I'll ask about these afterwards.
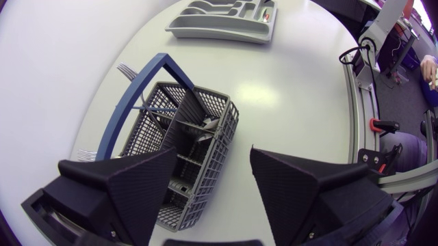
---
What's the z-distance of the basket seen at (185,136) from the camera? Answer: 276 mm
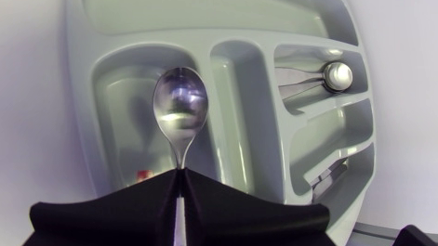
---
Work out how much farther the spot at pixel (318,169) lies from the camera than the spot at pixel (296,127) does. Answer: 62 mm
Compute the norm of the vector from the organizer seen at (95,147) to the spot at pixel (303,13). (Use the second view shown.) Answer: 304 mm
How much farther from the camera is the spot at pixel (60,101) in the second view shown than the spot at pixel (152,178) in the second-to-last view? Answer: 34 mm
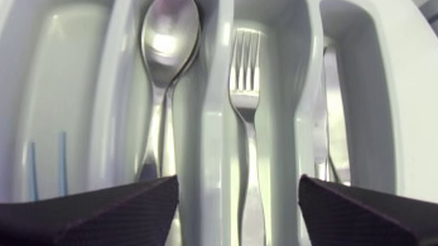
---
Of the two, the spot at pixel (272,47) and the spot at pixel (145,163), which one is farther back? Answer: the spot at pixel (272,47)
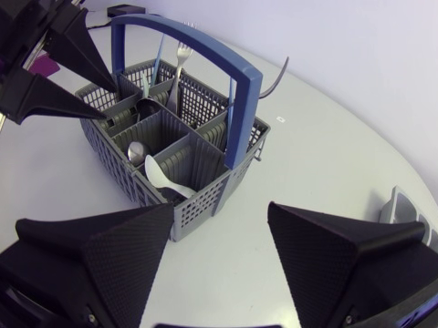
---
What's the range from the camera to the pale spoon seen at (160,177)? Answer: 189 mm
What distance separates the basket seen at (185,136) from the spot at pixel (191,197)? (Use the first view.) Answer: 119 mm
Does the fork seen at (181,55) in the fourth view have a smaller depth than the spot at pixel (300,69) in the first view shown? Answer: yes
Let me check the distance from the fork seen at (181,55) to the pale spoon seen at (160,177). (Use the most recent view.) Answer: 190 mm
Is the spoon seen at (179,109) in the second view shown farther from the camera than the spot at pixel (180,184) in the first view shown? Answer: no
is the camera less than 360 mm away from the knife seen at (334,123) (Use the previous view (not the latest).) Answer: yes
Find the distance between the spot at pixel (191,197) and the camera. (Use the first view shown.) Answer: 180 mm
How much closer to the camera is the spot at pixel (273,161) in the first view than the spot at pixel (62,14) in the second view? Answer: 29 mm
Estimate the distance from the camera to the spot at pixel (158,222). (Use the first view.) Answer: 172 mm
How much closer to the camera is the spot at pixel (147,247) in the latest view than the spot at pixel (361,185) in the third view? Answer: 121 mm
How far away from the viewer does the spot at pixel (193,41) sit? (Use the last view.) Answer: 132 mm
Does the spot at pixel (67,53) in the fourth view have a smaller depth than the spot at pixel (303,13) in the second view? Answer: yes
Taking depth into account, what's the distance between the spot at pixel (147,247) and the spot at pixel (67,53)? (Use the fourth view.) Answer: 148 mm
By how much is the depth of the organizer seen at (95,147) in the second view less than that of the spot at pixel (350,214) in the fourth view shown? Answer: 229 mm
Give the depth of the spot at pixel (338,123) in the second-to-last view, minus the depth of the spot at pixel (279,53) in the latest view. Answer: -380 mm
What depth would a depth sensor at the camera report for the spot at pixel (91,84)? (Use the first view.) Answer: 512 mm
